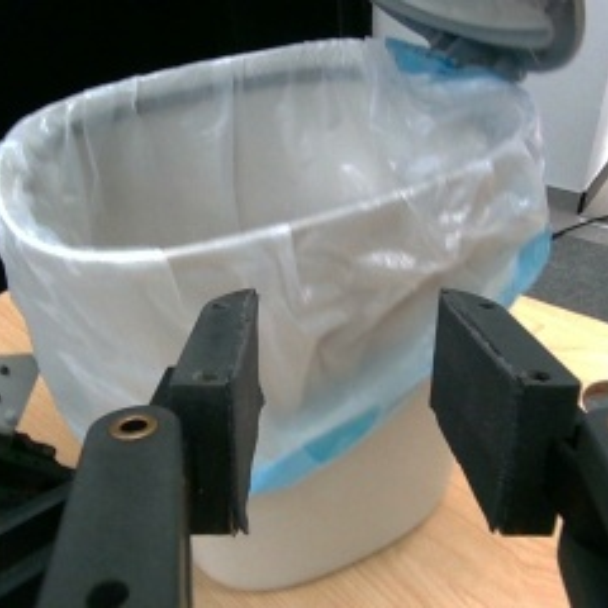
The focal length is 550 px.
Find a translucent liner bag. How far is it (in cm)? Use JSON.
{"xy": [310, 171], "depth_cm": 33.7}
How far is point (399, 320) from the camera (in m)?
0.19
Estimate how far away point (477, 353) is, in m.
0.09
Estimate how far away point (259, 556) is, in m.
0.29
